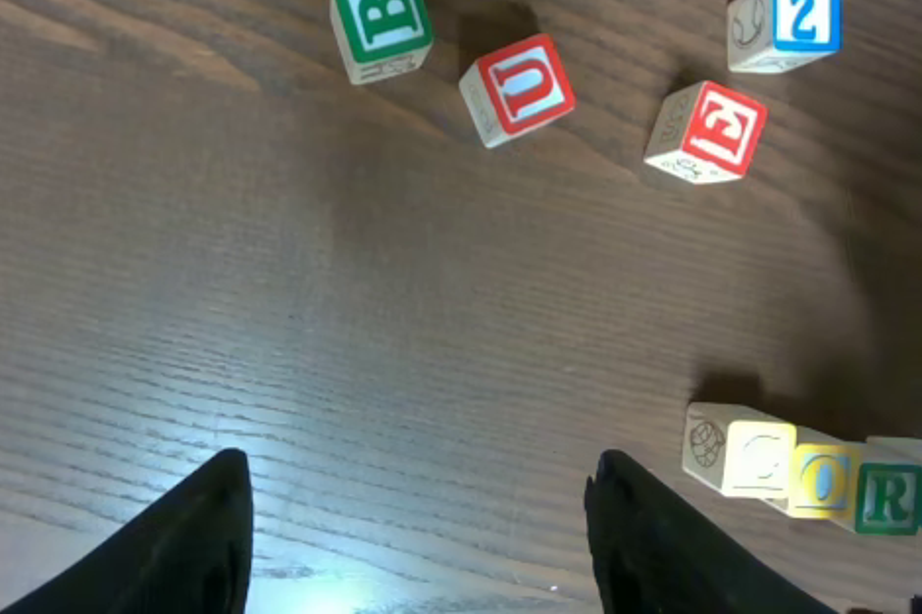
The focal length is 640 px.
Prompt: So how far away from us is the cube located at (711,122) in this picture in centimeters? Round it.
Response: Approx. 24 cm.

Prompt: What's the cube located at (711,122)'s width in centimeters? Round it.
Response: Approx. 4 cm.

